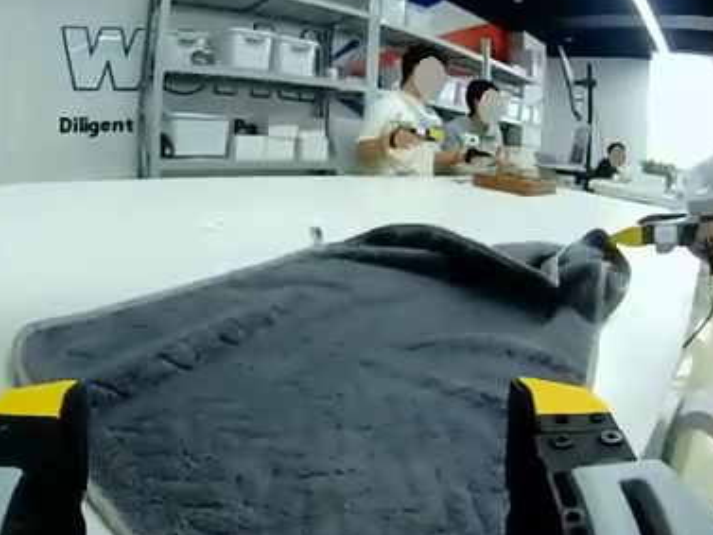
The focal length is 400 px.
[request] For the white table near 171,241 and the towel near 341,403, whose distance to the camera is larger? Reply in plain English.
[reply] The white table lies farther out.
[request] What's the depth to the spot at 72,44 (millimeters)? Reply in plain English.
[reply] 1785 mm from the camera.
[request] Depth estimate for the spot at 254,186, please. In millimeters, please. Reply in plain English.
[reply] It's about 1005 mm away.
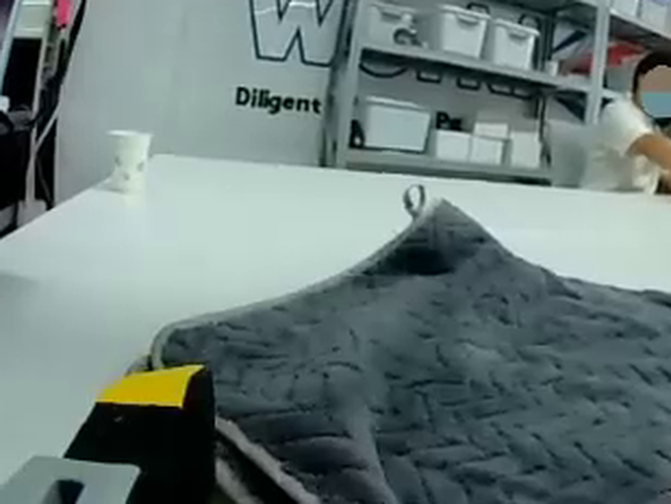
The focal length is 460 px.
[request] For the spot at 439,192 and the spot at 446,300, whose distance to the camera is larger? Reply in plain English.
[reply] The spot at 439,192 lies farther out.
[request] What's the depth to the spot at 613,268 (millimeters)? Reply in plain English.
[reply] 474 mm from the camera.
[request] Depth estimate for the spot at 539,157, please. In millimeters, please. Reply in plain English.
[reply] It's about 2660 mm away.
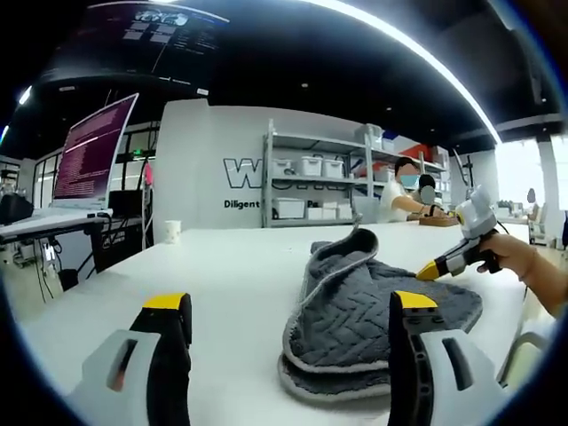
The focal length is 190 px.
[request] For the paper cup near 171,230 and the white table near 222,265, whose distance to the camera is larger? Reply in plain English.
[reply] The paper cup lies farther out.
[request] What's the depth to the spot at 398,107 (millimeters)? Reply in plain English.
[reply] 2654 mm from the camera.
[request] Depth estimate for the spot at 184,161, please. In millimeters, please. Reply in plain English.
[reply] It's about 2368 mm away.
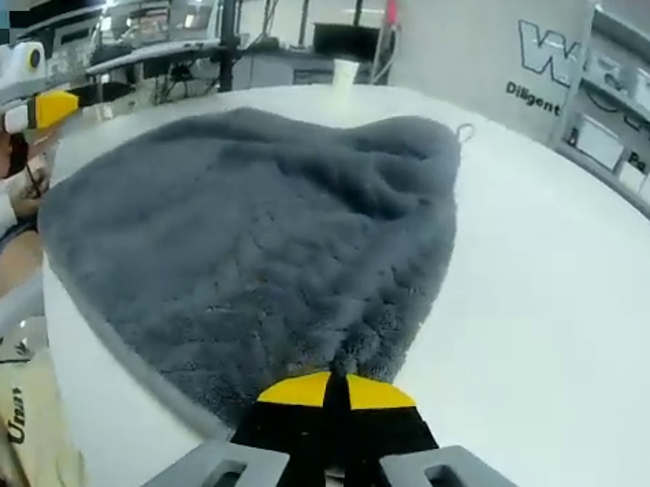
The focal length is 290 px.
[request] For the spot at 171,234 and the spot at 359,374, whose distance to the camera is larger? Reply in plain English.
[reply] The spot at 171,234 lies farther out.
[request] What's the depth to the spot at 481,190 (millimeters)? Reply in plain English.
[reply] 304 mm from the camera.
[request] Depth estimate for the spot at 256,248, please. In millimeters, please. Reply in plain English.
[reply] It's about 168 mm away.
